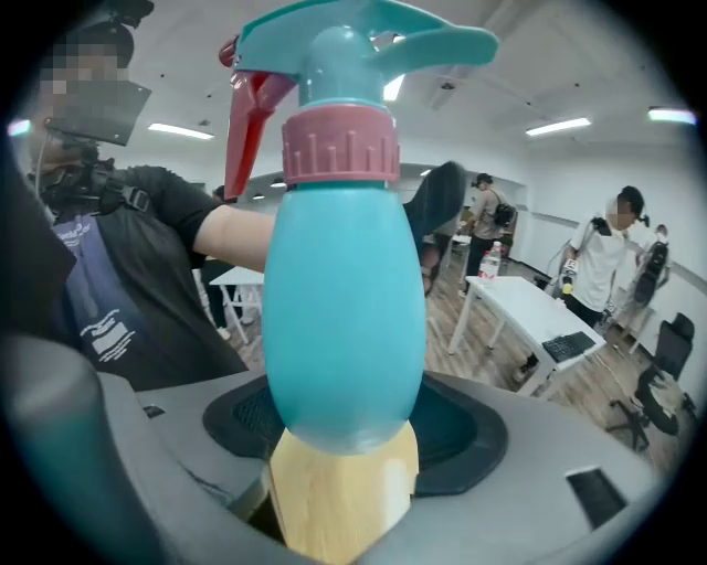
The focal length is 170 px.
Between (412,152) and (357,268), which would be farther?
(412,152)

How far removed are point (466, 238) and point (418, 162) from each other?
6.817ft

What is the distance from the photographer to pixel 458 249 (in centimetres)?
465.5

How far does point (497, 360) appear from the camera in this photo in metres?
1.30

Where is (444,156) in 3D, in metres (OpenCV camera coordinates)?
(2.205, -2.961, 3.053)

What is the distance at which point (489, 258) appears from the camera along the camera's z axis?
0.96 metres

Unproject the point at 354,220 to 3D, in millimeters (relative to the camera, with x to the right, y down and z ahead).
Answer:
(1, -20, 52)

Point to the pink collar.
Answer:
[340, 145]

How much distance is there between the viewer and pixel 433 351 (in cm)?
156.7

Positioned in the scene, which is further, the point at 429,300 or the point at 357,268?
the point at 429,300

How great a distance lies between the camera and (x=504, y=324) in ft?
4.38

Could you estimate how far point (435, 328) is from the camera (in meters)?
1.89

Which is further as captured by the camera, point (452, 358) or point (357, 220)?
point (452, 358)

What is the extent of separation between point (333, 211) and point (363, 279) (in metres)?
0.03

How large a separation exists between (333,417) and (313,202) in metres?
0.08

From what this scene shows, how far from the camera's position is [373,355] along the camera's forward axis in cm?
5.4

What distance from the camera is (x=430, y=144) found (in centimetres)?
295.1
